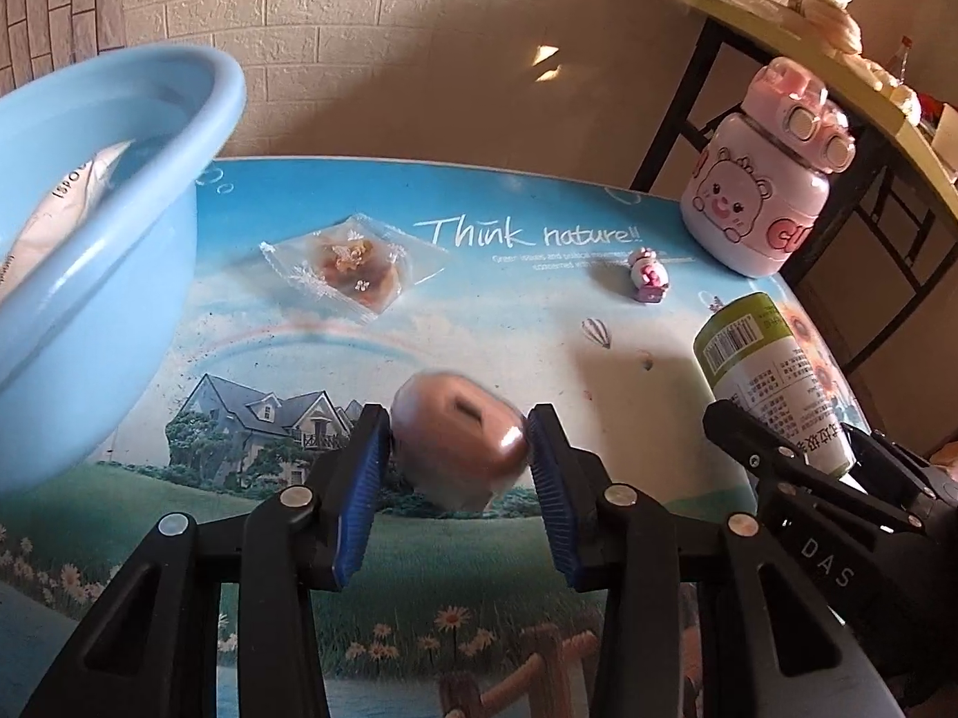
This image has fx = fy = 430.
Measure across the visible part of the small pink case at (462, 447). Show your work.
Real span: about 3.9 cm
Edge pixels: (393, 401), (515, 483)
Span in the image = sqrt((515 - 393)^2 + (483 - 401)^2) = 147 px
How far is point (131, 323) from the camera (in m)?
0.100
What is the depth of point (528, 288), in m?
0.215
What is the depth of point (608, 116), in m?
0.784
